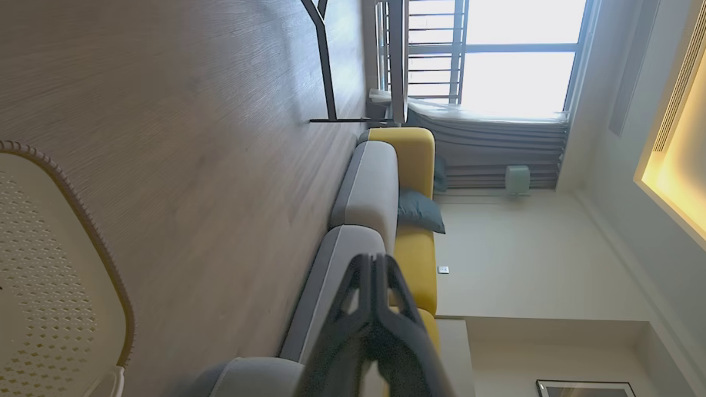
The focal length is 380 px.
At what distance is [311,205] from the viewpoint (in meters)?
1.853

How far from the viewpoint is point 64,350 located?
471 mm

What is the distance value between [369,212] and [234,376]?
1.433 metres

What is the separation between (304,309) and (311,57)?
1.156 meters

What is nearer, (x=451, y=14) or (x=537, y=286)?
(x=537, y=286)

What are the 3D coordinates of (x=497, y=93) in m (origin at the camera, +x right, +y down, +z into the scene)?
(1.527, -1.119, 3.915)

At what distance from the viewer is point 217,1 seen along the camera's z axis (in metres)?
1.014

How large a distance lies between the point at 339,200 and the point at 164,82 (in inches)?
58.70

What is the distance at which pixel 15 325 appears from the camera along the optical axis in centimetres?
47.1

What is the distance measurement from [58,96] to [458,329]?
2.476 metres

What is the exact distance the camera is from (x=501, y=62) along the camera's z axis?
3.762 meters

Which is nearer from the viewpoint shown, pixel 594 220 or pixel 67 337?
pixel 67 337

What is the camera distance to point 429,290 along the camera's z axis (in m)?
2.368

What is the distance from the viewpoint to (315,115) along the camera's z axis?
6.271 feet

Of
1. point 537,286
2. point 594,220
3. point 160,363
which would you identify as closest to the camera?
point 160,363

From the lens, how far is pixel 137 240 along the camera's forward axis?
723 millimetres

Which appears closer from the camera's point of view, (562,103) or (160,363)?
(160,363)

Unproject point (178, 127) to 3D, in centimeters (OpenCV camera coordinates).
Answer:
(-37.7, -15.3, 85.1)

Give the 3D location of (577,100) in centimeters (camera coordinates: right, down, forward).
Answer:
(217.3, -95.7, 351.6)

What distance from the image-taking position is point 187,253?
873mm

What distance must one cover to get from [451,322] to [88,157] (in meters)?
2.411

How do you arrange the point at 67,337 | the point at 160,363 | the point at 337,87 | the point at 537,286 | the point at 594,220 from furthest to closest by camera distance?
1. the point at 594,220
2. the point at 537,286
3. the point at 337,87
4. the point at 160,363
5. the point at 67,337

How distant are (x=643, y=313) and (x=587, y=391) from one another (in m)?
0.703
